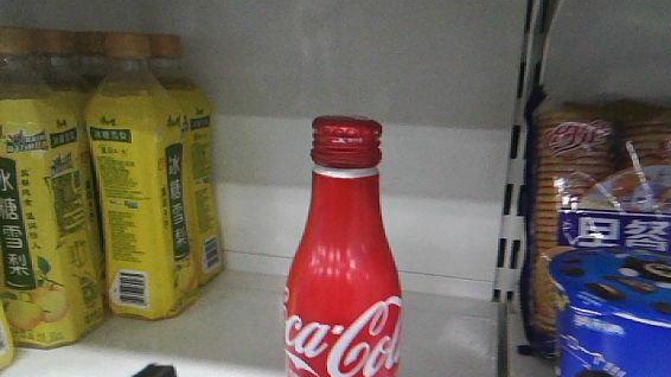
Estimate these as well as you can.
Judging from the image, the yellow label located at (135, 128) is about 17 cm long.
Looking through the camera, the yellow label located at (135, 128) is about 41 cm away.
